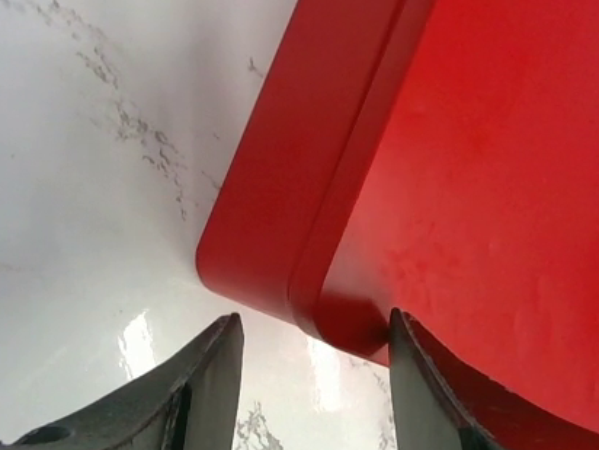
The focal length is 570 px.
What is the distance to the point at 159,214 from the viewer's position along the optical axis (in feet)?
0.591

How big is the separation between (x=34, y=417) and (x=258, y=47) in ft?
0.443

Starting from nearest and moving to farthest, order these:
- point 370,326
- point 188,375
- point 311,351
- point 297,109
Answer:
point 188,375 → point 370,326 → point 297,109 → point 311,351

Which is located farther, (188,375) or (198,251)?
(198,251)

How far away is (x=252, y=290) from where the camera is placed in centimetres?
15.6

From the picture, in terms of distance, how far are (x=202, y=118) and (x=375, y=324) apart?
89 mm

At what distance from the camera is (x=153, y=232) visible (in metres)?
0.179

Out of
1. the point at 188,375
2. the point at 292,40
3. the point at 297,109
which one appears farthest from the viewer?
the point at 292,40

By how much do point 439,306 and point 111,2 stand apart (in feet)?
0.415

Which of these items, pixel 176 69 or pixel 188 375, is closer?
pixel 188 375

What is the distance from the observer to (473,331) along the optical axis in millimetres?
165

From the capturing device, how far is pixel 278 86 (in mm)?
184

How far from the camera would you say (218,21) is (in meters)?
0.187

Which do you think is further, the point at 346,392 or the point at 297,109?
the point at 346,392

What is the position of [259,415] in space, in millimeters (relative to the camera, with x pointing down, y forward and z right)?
(71, 208, -15)

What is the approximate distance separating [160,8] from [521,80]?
10.9 centimetres

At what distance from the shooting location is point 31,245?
0.159 metres

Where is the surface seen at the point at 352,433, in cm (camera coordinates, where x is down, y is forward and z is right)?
(8.9, 23.7, 2.3)

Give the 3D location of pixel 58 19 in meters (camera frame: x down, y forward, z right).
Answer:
(-0.056, 0.159, -0.065)

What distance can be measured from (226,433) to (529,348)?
0.112 meters

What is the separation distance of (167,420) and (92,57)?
0.119 metres

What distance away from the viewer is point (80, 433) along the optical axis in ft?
0.243

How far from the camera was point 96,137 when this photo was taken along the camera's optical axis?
0.167 metres
